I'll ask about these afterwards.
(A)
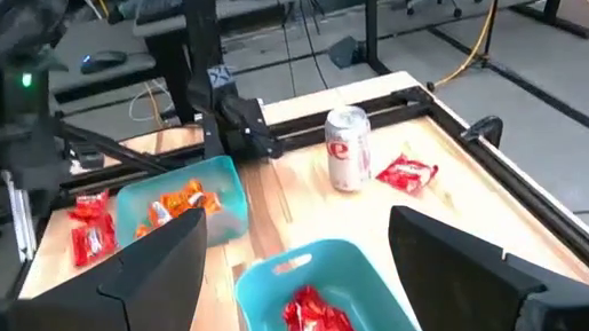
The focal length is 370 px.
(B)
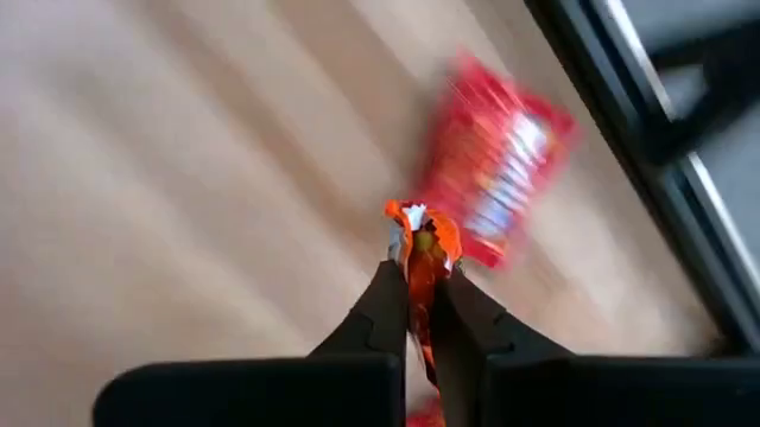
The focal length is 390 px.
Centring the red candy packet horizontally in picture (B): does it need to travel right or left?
Left

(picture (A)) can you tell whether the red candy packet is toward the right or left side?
Right

